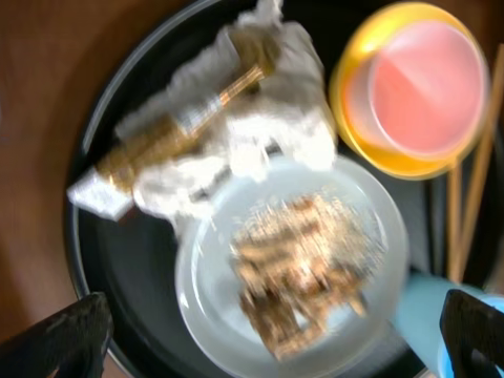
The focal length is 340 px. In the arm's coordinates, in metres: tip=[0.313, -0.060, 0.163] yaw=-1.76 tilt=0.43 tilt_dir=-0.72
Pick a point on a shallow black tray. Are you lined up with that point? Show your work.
Shallow black tray: at (121, 252)
Where the gripper would land: (228, 216)
Offset right in the image ≈ -0.077 m
Offset up in the image ≈ -0.026 m
Image right, in the arm's axes = (cos(yaw), sin(yaw)) = (cos(-1.76), sin(-1.76)) = (-0.188, -0.982)
Image up, in the arm's axes = (-sin(yaw), cos(yaw)) = (0.982, -0.188)
Move = offset right × image right + offset up × image up = -0.077 × (-0.188, -0.982) + (-0.026) × (0.982, -0.188) = (-0.011, 0.081) m
Target = tip + move = (0.313, -0.060) + (-0.011, 0.081) = (0.302, 0.021) m
Length of the move = √((-0.011)² + 0.081²) = 0.082 m
Lined up (within 0.02 m)? 0.082 ≥ 0.02, so no
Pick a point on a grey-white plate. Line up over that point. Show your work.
Grey-white plate: at (223, 334)
Where the gripper would land: (228, 216)
Offset right in the image ≈ -0.004 m
Offset up in the image ≈ -0.094 m
Image right, in the arm's axes = (cos(yaw), sin(yaw)) = (cos(-1.76), sin(-1.76)) = (-0.188, -0.982)
Image up, in the arm's axes = (-sin(yaw), cos(yaw)) = (0.982, -0.188)
Move = offset right × image right + offset up × image up = -0.004 × (-0.188, -0.982) + (-0.094) × (0.982, -0.188) = (-0.092, 0.022) m
Target = tip + move = (0.313, -0.060) + (-0.092, 0.022) = (0.221, -0.038) m
Length of the move = √((-0.092)² + 0.022²) = 0.095 m
Lined up before moving (within 0.02 m)? 0.095 ≥ 0.02, so no
